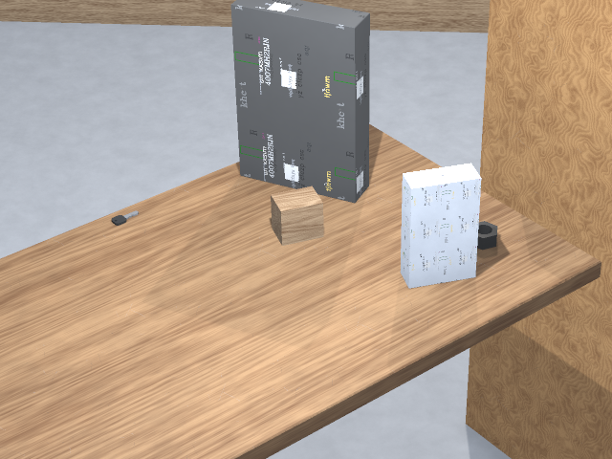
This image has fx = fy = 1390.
Query: Which is closer: the nut located at column 487, row 235, the spot at column 226, row 129?
Result: the nut located at column 487, row 235
Query: Which is closer: the spot at column 470, row 216, the spot at column 83, row 147?
Result: the spot at column 470, row 216
Query: Which is closer: the box located at column 440, row 225, the spot at column 219, row 149?
Result: the box located at column 440, row 225
Query: Please verify whether the lens is less than 5 m from the block located at column 296, row 215. True or false?
Result: true
Query: If I'm looking through this camera, how far away is the spot at column 410, row 205?
Result: 1.82 m
Query: What's the camera's distance to the spot at column 294, row 100?
Result: 2.02 m
